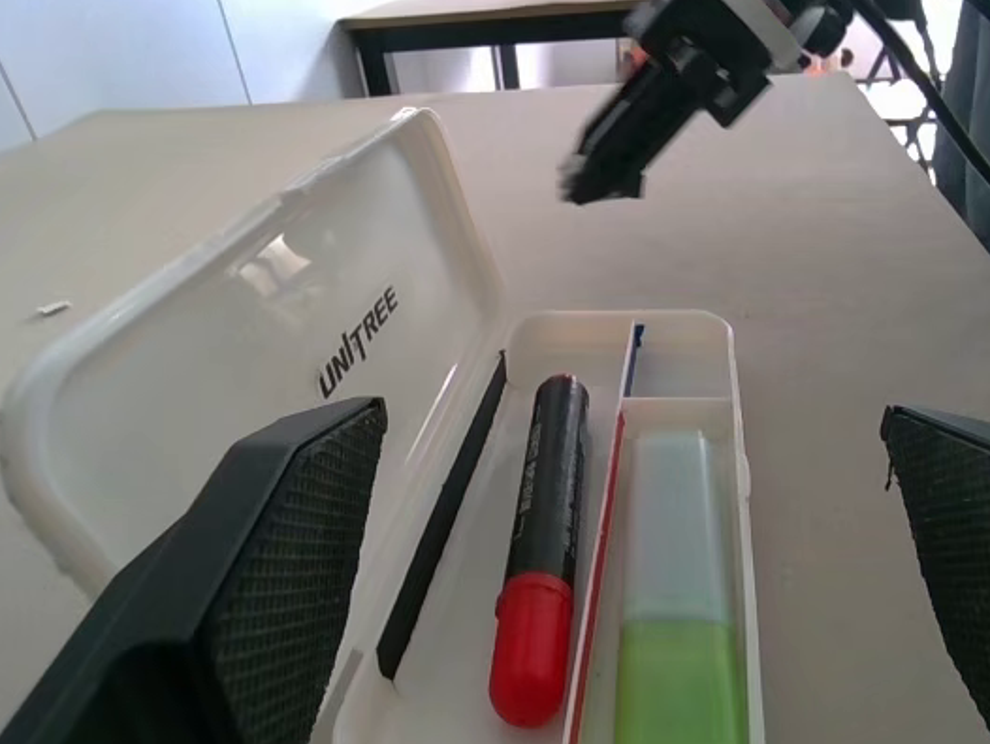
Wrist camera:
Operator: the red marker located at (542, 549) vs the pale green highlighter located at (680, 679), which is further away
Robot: The red marker.
